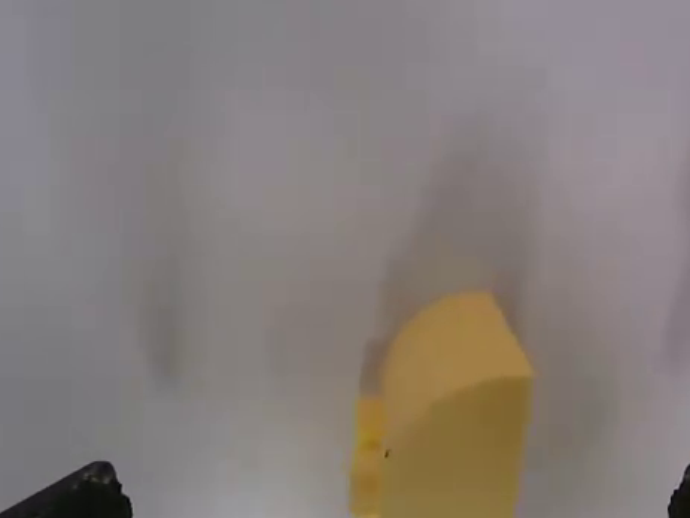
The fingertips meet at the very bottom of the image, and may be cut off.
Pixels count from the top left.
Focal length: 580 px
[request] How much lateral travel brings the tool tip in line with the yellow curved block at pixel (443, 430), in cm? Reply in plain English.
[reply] Centering the tool tip on the yellow curved block at pixel (443, 430) calls for a sideways translation of 0.6 cm right.
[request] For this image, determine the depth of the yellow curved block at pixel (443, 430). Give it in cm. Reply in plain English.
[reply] The yellow curved block at pixel (443, 430) is at a depth of 7.4 cm.
